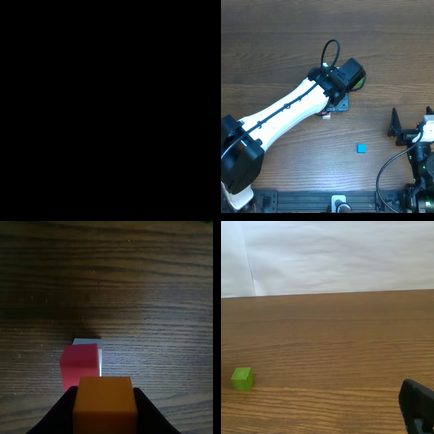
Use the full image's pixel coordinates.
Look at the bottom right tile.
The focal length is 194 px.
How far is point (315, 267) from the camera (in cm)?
58.9
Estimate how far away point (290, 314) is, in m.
0.526
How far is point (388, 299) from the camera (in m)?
0.557
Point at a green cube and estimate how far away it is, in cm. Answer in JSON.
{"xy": [241, 378], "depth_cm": 30.8}
